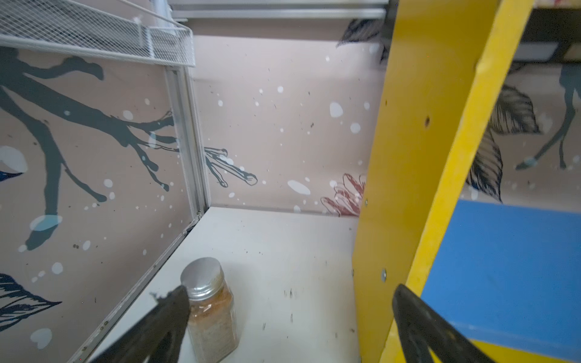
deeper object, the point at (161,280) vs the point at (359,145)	point at (359,145)
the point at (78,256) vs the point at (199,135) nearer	point at (78,256)
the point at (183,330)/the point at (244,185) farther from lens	point at (244,185)
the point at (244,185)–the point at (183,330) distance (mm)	480
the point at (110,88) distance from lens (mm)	321
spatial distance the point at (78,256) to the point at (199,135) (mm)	316
